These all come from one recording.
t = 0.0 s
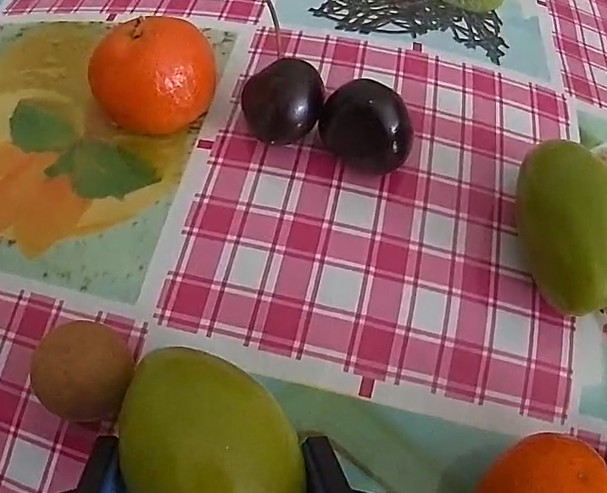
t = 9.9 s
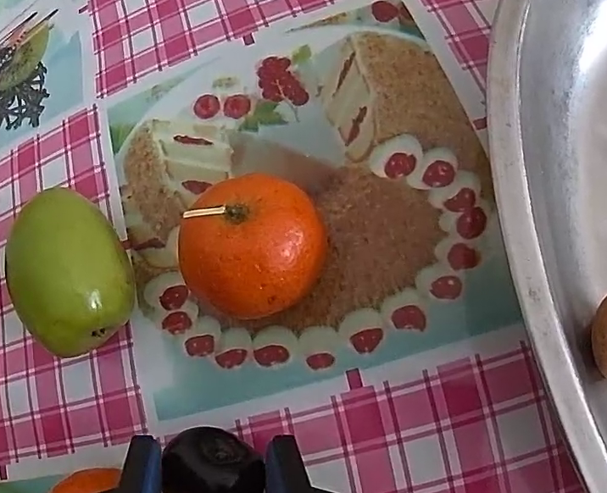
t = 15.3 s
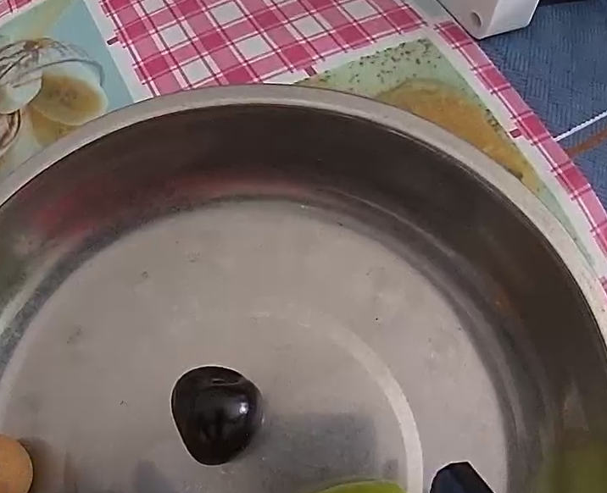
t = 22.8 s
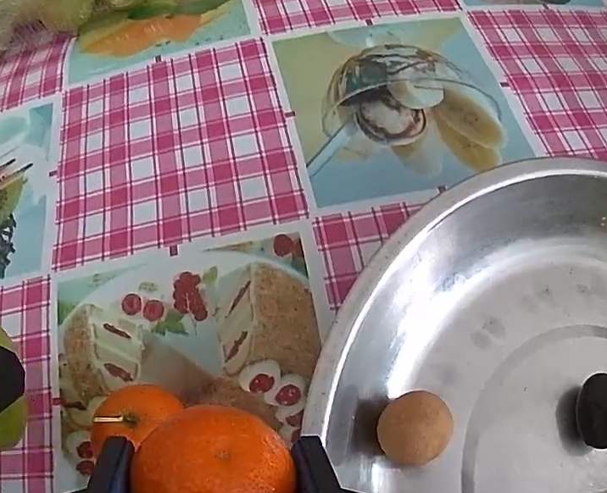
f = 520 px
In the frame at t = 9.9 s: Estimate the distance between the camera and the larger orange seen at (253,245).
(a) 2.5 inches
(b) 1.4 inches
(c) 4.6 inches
c
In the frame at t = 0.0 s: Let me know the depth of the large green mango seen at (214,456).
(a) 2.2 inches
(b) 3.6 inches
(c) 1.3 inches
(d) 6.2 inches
b
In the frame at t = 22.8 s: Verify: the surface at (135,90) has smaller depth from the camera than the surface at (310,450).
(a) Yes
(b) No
b
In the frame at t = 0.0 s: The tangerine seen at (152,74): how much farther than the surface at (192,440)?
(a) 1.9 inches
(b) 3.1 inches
a
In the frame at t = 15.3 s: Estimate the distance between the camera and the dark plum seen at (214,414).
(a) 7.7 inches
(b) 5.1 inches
b
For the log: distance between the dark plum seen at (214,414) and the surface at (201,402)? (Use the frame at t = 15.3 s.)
0.2 inches.
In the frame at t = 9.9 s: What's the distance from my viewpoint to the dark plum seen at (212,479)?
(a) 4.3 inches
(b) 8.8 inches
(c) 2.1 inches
a
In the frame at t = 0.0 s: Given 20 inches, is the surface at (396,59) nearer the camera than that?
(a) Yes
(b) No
a
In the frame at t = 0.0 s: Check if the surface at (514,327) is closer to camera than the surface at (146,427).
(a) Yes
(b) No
b
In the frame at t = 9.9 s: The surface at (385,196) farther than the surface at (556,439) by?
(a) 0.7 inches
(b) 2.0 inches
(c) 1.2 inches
c
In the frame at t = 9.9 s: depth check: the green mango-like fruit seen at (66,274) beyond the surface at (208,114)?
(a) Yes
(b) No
b
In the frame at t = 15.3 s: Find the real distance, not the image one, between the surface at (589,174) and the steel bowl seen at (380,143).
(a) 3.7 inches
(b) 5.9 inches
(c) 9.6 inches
a
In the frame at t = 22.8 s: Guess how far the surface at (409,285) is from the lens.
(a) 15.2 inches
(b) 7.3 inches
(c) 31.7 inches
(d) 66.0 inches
b
